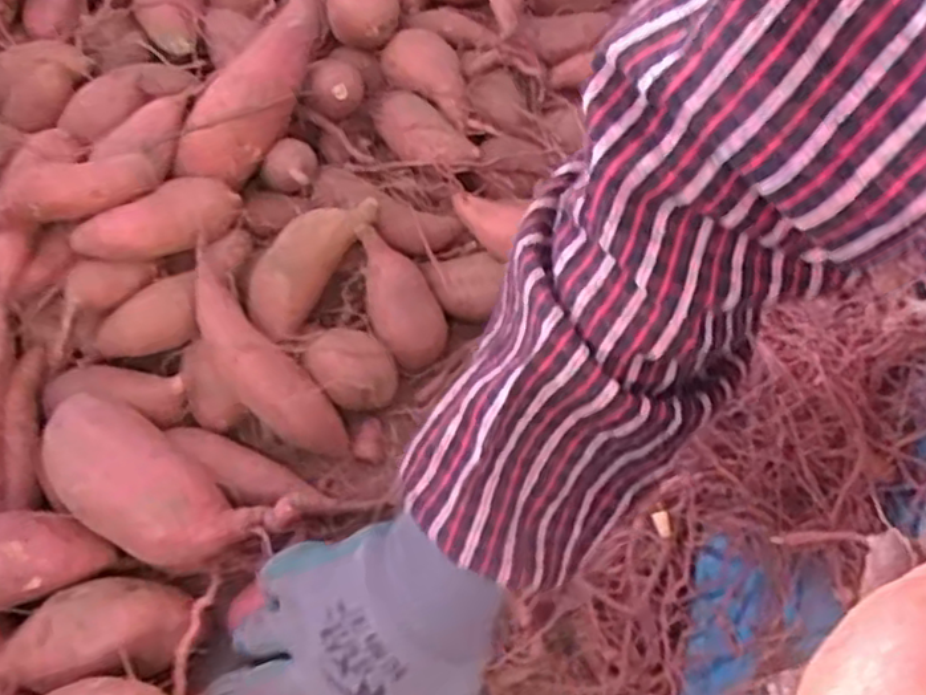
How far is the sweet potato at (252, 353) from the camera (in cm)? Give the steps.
Edge pixels: (194, 275), (348, 456)
Actual size ~ 15.4 cm
Apparent size = sqrt((348 - 194)**2 + (456 - 275)**2) = 238 px
Focal length ~ 860 px
Depth = focal length * actual size / apparent size = 860 * 15.4 / 238 = 55.6 cm
